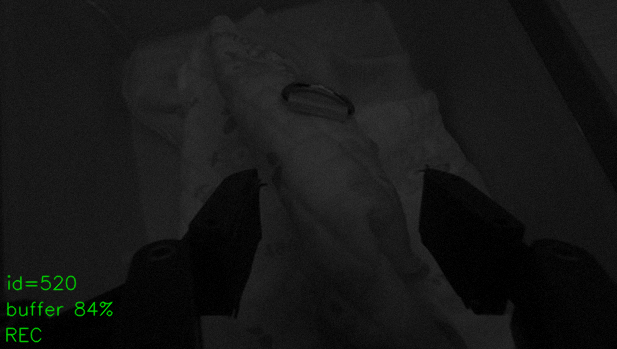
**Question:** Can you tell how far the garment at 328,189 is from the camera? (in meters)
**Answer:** 0.084

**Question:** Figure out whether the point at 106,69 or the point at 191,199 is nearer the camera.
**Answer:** point at 191,199

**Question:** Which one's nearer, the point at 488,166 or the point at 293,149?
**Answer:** point at 293,149

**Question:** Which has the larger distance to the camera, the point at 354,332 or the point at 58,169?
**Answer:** point at 58,169

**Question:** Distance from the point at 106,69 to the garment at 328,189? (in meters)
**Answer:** 0.161

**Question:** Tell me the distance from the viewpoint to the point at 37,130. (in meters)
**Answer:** 0.115

